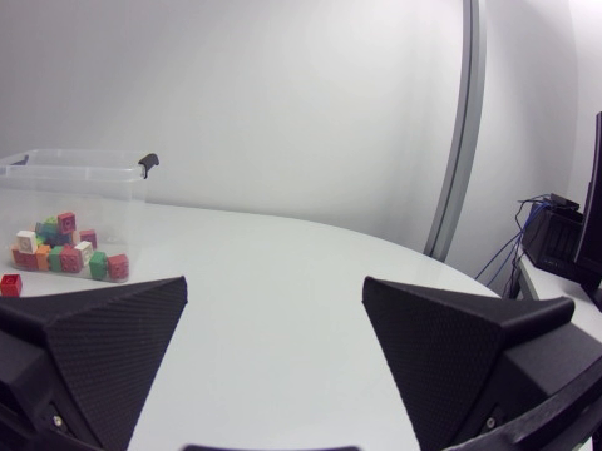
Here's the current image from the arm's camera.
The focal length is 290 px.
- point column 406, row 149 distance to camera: 84.8 cm
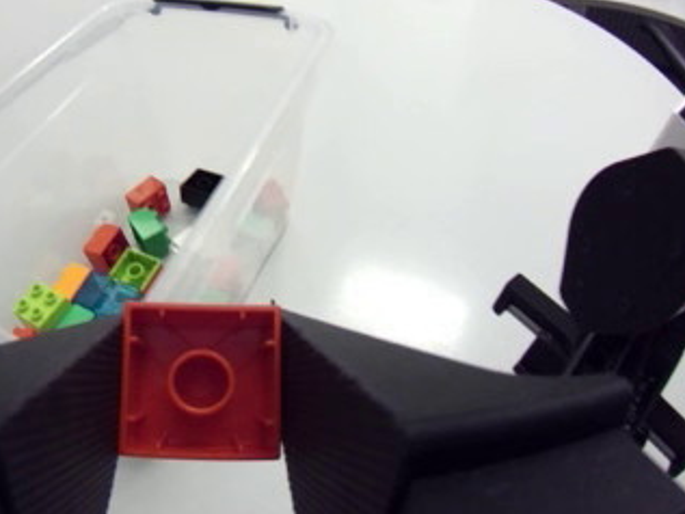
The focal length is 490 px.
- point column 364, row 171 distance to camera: 47.2 cm
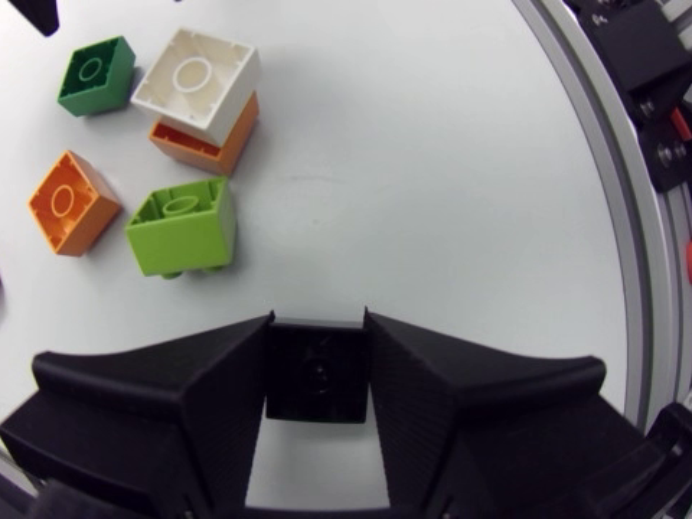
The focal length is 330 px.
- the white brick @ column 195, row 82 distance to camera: 8.4 cm
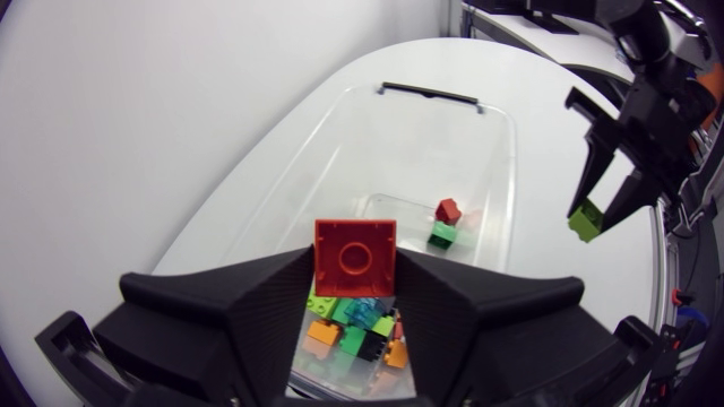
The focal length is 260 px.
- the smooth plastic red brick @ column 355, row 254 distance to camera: 10.0 cm
